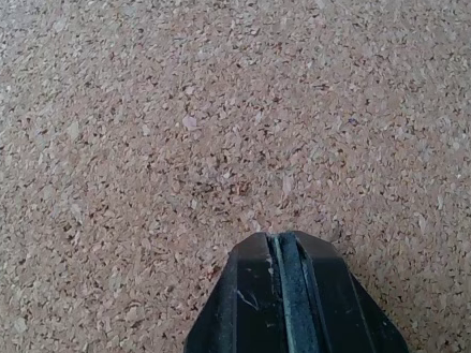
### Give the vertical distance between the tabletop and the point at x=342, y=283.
about 3.1 cm

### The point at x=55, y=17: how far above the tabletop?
about 0.0 cm

